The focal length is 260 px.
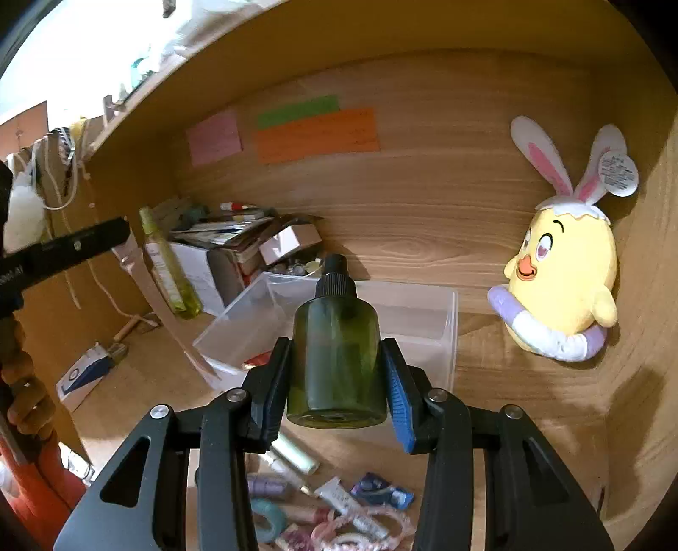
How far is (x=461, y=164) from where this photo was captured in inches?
11.31

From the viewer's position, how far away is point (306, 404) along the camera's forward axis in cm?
8.8

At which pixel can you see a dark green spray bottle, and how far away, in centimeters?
(337,338), 10.0 centimeters

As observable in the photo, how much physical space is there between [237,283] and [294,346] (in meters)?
0.341

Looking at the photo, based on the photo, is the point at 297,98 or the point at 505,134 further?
the point at 297,98

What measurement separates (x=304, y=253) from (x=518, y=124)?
0.361 m

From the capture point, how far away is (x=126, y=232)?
126 millimetres

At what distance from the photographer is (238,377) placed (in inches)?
8.69

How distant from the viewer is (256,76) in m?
0.240

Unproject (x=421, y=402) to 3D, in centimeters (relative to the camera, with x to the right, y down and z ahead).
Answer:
(2.7, 3.8, 7.3)

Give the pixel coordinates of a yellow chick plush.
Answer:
[563, 279]

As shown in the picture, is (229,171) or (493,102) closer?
(493,102)

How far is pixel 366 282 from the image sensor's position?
0.999 feet

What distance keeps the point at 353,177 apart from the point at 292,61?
0.625 feet

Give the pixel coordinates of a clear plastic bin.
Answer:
(449, 322)

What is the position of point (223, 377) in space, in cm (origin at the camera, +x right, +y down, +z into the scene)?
(-11.6, 10.0, 24.4)

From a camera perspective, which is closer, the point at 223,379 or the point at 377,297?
the point at 223,379

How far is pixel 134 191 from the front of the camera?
1.336ft

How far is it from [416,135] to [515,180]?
14.4 centimetres

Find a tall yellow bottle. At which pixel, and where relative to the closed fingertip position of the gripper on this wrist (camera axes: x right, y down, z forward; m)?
(169,271), offset (-0.280, -0.053, 0.252)

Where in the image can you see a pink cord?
(405, 519)

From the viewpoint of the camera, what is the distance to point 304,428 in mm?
235
